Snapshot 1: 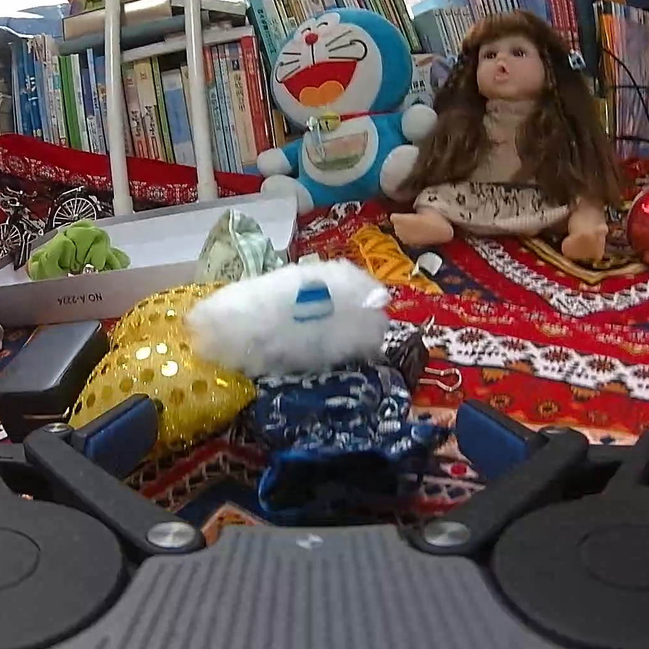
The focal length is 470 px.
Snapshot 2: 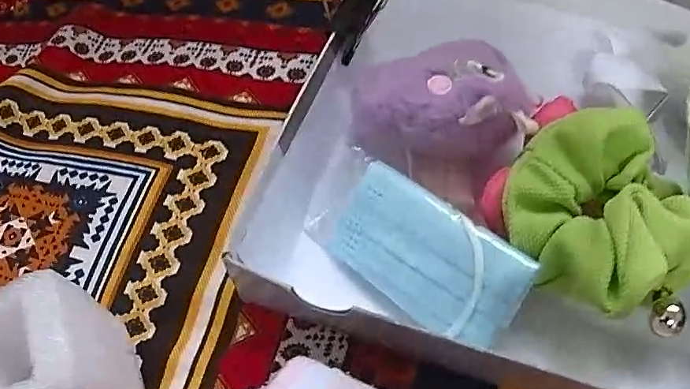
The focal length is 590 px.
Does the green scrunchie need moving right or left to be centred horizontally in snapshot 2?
left

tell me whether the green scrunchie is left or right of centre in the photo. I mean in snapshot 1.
left

